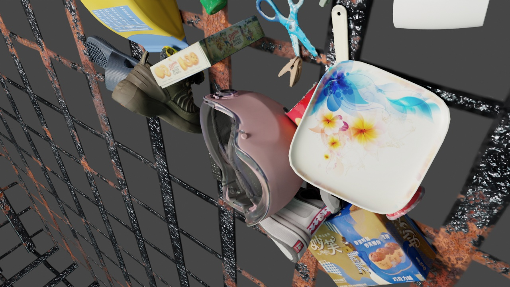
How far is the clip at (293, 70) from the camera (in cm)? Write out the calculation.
Edge pixels: (298, 56), (279, 77)
True span parallel to the image plane: about 4.6 cm
Span in pixels = sqrt((298 - 279)^2 + (77 - 56)^2) = 28 px
Focal length: about 370 px
Distance = focal length * true span / span in pixels = 370 * 4.6 / 28 = 60.8 cm
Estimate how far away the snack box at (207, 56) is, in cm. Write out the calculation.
Edge pixels: (154, 79), (260, 26)
True span parallel to the image plane: about 19.9 cm
Span in pixels = sqrt((260 - 154)^2 + (79 - 26)^2) = 119 px
Distance = focal length * true span / span in pixels = 370 * 19.9 / 119 = 61.9 cm
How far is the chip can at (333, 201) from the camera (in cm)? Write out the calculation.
Edge pixels: (287, 112), (396, 219)
True span parallel to the image plane: about 23.8 cm
Span in pixels = sqrt((396 - 287)^2 + (219 - 112)^2) = 153 px
Distance = focal length * true span / span in pixels = 370 * 23.8 / 153 = 57.6 cm
